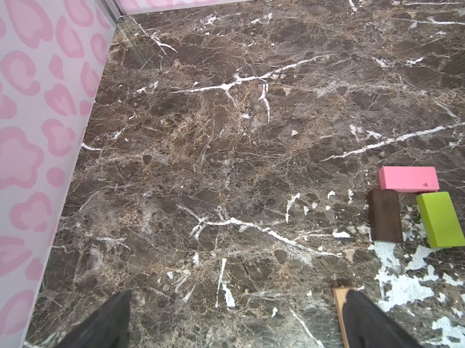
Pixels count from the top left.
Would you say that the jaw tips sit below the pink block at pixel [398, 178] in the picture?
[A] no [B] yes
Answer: B
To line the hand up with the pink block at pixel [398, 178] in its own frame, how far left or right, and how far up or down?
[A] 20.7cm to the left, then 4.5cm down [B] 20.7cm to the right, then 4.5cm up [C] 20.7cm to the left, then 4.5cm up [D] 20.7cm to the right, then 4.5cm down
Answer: D
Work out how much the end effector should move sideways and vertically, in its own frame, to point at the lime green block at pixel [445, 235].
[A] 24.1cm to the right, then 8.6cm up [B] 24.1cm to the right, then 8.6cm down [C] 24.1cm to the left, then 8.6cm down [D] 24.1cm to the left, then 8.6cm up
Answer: B
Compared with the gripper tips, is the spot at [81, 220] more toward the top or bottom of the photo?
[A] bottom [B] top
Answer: B
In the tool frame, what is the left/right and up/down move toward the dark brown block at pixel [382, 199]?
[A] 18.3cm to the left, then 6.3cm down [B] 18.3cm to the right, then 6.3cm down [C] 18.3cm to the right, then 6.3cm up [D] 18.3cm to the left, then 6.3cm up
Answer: B
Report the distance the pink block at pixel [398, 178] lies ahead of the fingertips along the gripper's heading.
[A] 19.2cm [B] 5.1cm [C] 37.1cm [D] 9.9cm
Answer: A
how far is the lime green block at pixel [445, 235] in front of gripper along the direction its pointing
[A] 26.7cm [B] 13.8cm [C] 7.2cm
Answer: B
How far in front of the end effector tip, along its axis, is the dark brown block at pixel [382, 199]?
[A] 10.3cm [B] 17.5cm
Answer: B
